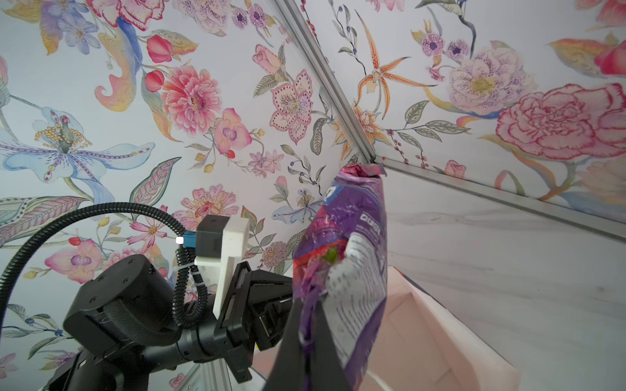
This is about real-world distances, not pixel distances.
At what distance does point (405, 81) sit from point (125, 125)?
1.908 ft

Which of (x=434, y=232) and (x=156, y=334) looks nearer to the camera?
(x=156, y=334)

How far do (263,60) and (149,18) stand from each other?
0.756 feet

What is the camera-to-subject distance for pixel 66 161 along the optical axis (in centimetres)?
41.1

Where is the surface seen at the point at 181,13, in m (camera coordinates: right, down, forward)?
(-0.249, -0.325, 0.438)

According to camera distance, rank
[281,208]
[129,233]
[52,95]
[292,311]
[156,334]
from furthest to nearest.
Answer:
[281,208], [129,233], [52,95], [156,334], [292,311]

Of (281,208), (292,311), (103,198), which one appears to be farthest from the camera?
(281,208)

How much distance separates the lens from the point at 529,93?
0.323 m

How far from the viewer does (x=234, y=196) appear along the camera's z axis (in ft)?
1.938

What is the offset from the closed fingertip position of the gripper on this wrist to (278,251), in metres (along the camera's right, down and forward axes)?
(-0.089, 0.142, 0.612)

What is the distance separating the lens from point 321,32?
52.1cm

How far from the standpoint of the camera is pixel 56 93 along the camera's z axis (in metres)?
0.382

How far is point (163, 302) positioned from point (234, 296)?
66 millimetres

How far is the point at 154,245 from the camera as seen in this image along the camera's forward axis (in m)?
0.530

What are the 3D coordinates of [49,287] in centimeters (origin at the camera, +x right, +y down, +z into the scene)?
(-52.8, 19.3, 45.1)

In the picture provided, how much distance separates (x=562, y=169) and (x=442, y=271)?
0.251m

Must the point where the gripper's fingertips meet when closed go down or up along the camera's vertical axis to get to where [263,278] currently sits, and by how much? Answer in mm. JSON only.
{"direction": "down", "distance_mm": 47}

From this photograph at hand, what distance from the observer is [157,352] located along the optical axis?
0.705ft

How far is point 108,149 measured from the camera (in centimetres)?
43.8

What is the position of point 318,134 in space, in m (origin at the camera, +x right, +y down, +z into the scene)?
(0.038, -0.151, 0.668)

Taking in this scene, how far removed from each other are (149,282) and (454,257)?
50.7 cm

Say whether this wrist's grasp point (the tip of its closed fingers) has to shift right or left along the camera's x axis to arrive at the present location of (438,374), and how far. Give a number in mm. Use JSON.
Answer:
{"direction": "right", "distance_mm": 210}

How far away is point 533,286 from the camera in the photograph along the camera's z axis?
0.352 metres

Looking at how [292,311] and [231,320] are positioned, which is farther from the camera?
[231,320]

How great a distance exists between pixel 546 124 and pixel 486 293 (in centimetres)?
27.2

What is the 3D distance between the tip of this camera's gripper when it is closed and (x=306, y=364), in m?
0.031

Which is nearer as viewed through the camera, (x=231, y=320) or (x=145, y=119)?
(x=231, y=320)
